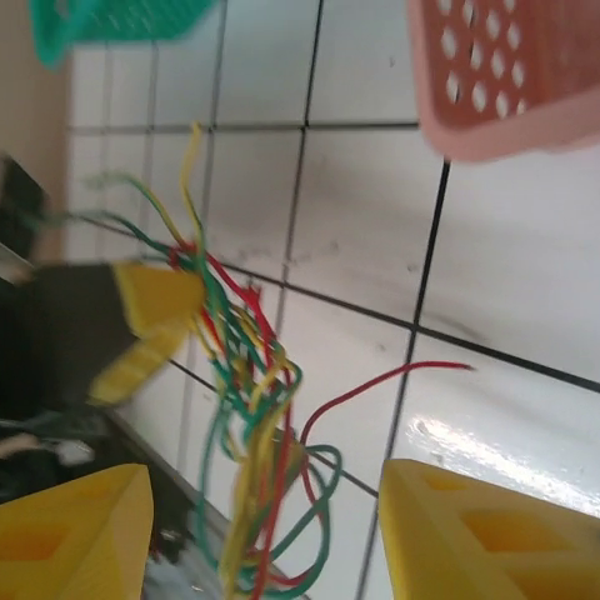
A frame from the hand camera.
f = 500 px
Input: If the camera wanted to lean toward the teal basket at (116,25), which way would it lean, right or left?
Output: left
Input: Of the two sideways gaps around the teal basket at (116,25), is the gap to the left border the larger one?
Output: no
